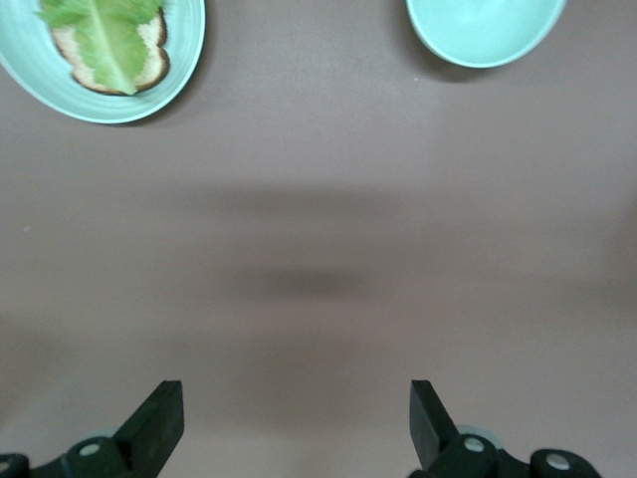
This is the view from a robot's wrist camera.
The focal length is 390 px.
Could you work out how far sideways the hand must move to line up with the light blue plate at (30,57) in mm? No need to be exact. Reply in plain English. 265mm left to line up with the light blue plate at (30,57).
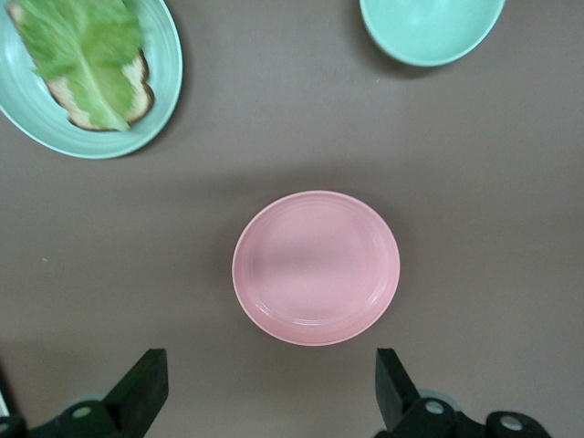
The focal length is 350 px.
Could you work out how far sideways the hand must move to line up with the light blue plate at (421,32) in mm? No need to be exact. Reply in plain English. 140mm right to line up with the light blue plate at (421,32).
